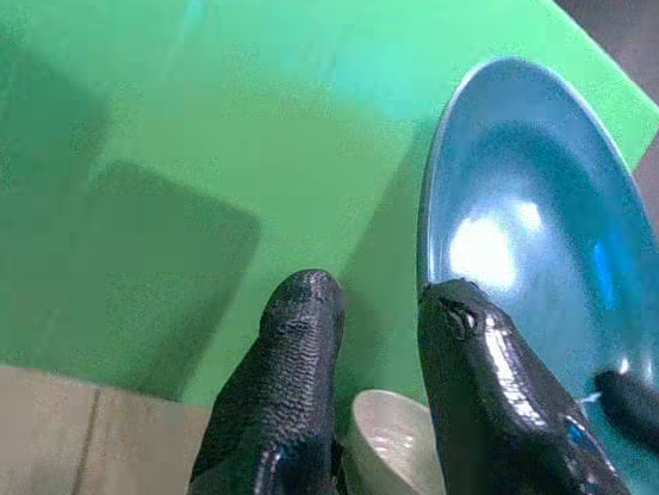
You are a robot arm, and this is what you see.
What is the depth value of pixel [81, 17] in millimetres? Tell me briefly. About 317 millimetres from the camera.
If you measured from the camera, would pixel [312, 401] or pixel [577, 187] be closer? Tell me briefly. That would be pixel [312, 401].
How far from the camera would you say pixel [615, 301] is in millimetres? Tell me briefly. Somewhere near 250 millimetres.
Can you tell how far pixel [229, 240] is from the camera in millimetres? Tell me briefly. 409 millimetres, roughly.
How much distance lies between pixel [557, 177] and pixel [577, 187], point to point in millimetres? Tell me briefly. About 17 millimetres apart.
